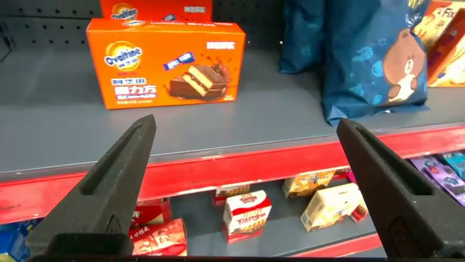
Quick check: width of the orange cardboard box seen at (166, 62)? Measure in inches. About 4.1 in, judging by the image.
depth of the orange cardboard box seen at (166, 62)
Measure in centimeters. It's 29.0 cm away.
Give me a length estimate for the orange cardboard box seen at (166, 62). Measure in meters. Approximately 0.177 m.
